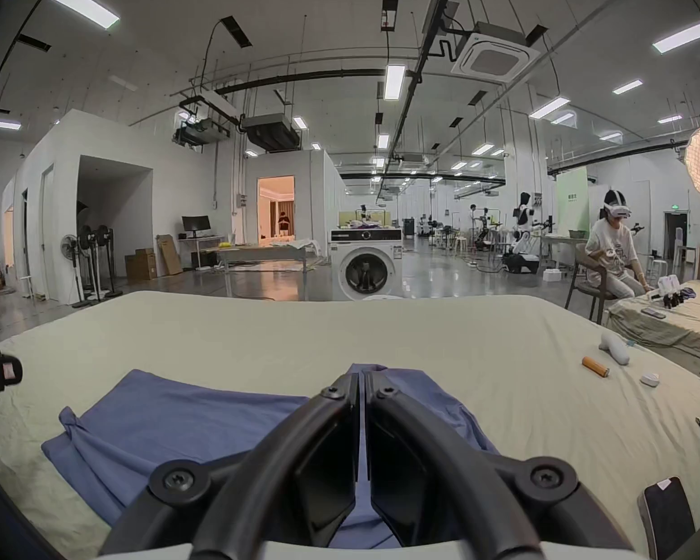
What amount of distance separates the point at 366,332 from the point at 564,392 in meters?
0.509

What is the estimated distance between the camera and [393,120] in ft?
26.206

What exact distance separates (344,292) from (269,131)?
5093mm

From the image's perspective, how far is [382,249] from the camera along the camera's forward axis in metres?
2.045

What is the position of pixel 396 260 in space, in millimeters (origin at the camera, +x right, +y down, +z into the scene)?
(379, -159, 2066)

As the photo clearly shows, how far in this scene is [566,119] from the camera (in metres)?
5.468

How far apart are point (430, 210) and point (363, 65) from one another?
4.817 m

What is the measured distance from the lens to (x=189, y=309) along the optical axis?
893 millimetres

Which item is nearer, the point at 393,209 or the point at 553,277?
the point at 553,277

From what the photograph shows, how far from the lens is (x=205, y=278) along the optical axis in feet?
14.934

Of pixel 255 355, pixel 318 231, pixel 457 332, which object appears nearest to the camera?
pixel 255 355

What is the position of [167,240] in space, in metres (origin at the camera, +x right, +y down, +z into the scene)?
(-4.040, -0.809, 4.724)

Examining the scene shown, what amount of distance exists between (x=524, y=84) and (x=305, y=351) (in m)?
8.854

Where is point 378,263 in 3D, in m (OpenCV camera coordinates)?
(0.244, -0.145, 2.188)

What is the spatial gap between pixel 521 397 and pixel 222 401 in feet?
1.710

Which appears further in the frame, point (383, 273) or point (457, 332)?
point (383, 273)

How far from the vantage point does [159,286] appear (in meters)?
3.778

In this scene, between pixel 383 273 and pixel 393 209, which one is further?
pixel 393 209

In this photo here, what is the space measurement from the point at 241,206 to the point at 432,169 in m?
6.275

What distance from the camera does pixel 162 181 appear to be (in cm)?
445.3

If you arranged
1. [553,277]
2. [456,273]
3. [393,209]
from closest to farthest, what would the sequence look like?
[553,277], [456,273], [393,209]

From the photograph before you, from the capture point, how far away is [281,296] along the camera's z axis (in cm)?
332.2

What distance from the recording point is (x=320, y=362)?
545 millimetres
